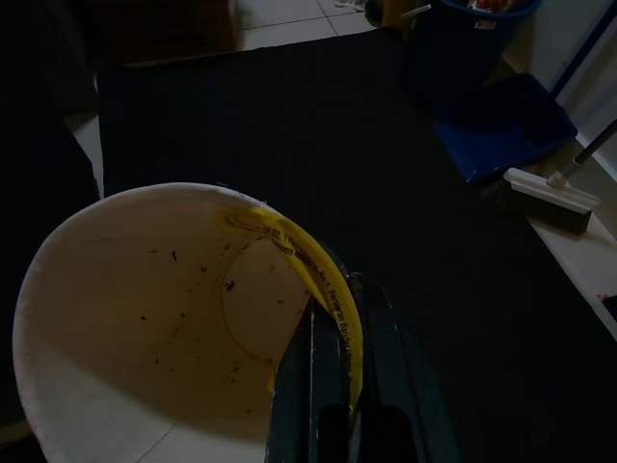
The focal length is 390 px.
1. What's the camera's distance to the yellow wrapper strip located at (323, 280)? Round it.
7 centimeters
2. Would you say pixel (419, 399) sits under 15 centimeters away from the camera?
yes
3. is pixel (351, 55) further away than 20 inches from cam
yes
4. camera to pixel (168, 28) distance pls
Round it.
84 centimeters
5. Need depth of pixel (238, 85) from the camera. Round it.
87 centimeters
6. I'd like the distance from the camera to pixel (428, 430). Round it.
6 centimeters
